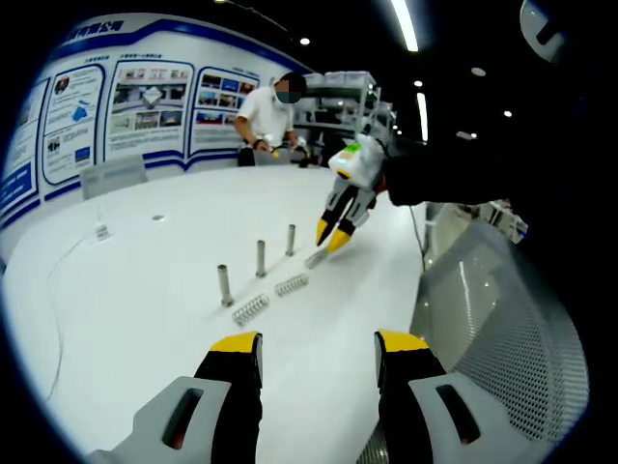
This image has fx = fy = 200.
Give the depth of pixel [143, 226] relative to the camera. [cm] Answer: 37.0 cm
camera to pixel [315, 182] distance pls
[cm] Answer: 106.8 cm
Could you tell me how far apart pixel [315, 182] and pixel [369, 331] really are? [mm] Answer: 932 mm
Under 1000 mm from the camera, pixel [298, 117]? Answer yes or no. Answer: No
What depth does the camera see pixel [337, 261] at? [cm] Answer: 38.2 cm
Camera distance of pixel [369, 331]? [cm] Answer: 23.8 cm
